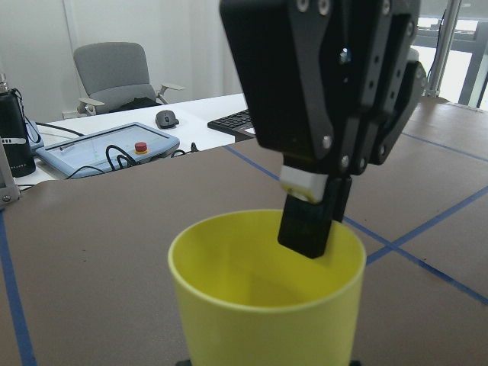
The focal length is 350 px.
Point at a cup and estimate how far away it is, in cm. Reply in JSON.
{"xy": [278, 296], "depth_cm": 17.8}
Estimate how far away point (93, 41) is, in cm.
210.1
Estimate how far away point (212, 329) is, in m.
0.120
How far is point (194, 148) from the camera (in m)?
0.760
